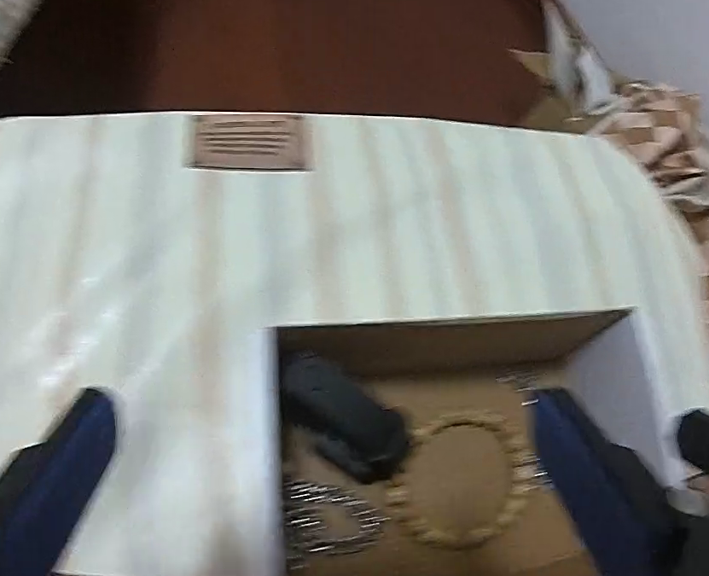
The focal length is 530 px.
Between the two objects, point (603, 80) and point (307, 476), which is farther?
point (603, 80)

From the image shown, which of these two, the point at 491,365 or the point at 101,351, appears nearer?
the point at 101,351

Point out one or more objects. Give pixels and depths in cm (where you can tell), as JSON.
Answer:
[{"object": "black watch", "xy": [345, 417], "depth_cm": 20.4}, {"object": "striped cloth", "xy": [114, 259], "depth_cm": 26.7}, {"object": "wooden bead bracelet", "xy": [460, 481]}, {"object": "open cardboard box", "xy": [268, 481], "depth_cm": 17.3}, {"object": "silver chain", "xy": [319, 515]}]

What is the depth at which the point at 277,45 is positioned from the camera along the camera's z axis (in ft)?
3.317

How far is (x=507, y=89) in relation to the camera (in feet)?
3.561

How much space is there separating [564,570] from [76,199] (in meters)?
0.333

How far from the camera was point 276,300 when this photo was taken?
27.7 centimetres

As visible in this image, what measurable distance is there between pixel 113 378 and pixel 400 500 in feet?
0.506

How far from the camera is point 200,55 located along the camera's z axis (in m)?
0.960

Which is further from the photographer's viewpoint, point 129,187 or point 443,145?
point 443,145

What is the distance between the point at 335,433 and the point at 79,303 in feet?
0.498

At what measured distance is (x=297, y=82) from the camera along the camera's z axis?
97.4 centimetres

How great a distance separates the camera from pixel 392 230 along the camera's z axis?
30.8 cm

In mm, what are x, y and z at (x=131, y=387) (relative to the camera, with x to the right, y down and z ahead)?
(-110, 52, 242)

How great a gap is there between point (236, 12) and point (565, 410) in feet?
3.845

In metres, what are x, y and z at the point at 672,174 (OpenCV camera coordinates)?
(0.463, -0.152, 0.643)

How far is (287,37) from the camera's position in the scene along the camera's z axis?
1027 millimetres

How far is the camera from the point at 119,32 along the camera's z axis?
0.954 metres
